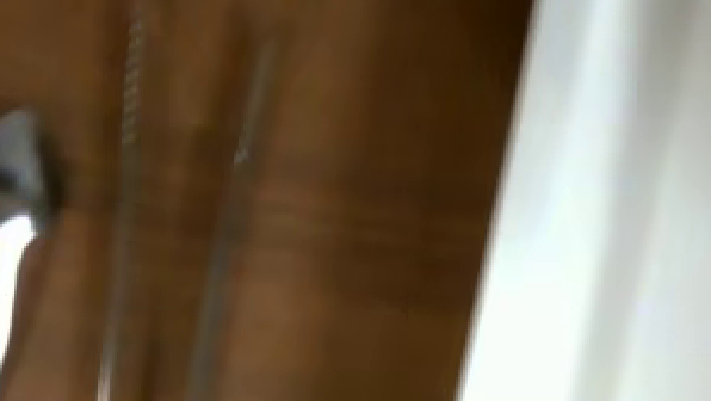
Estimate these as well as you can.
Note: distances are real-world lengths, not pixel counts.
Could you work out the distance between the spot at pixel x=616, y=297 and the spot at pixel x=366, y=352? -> 9.6 cm
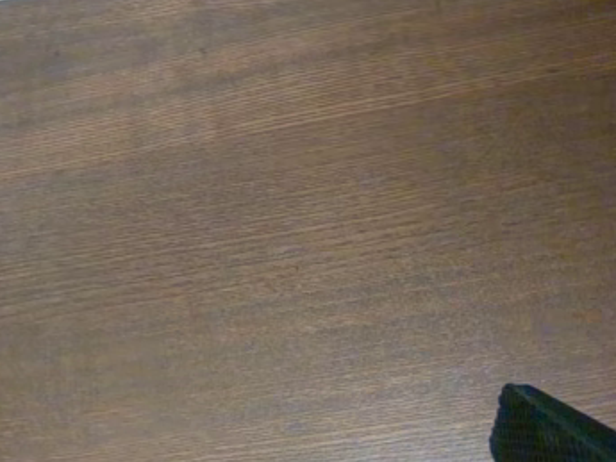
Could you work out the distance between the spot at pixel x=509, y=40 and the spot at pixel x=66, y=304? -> 36.2 cm
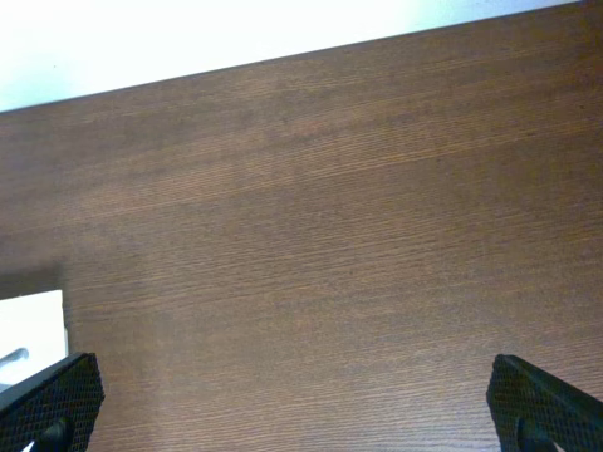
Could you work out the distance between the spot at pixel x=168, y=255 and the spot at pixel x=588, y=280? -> 39.1 cm
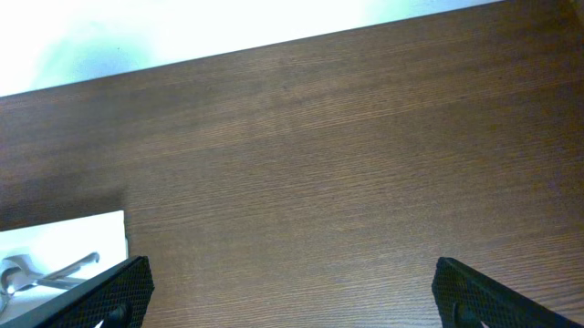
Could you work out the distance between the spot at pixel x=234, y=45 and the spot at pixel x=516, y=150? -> 41.5 cm
